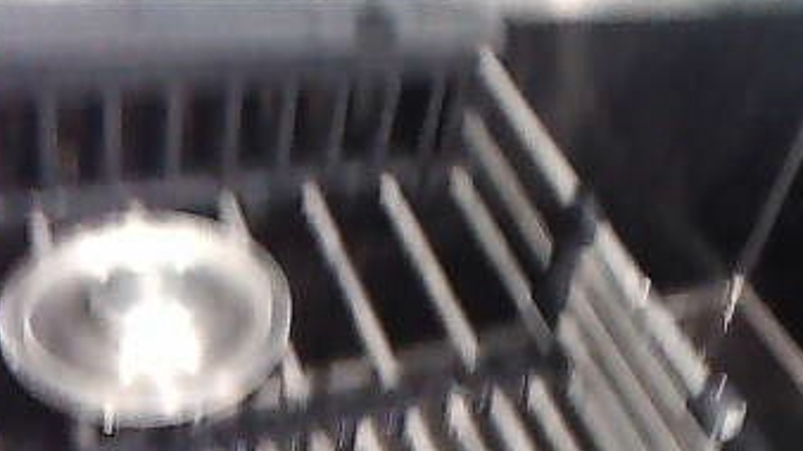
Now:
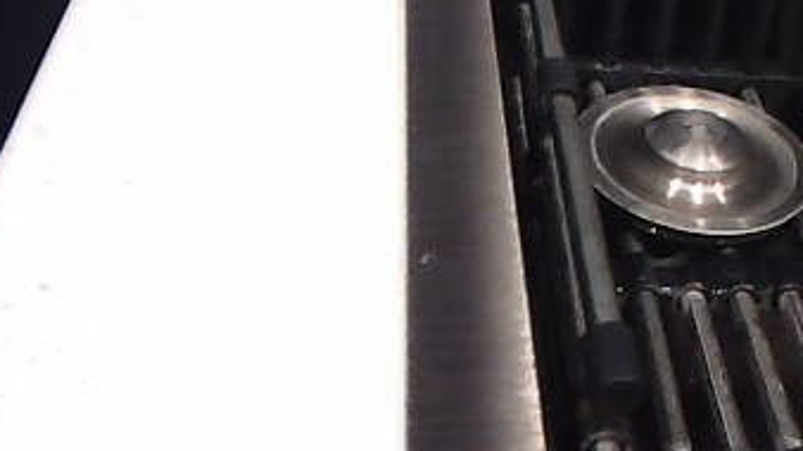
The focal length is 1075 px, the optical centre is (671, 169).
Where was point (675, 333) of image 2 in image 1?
out of view
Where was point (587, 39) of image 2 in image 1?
[16, 172]
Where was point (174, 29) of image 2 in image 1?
out of view
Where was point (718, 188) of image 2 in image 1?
[180, 349]
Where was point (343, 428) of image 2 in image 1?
out of view
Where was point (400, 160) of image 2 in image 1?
out of view
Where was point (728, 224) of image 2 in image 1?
[191, 393]
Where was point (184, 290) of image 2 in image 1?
out of view
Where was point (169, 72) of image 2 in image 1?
out of view
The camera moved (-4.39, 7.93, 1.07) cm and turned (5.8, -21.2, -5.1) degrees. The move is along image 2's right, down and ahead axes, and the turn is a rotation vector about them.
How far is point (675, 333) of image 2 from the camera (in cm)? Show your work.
In image 1: out of view, so can't triangulate
Depth by eye ≈ 32.9 cm
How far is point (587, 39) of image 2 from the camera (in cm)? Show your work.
In image 1: (16, 172)
Lens distortion: small
Without the rotation = (16, 172) rotated by (-5.8, 21.2, 5.1) degrees = (475, 240)
Shift in y = 240 - 39 = 201 px
Pixels from centre = 240 - 169 = 71 px
Depth = (focal length × move down - pixels from centre × move ahead) / shift = (1075 × 7.93 - 71 × 1.07) / 201 = (8524.75 - 75.97) / 201 = 8448.78 / 201 = 42.0 cm
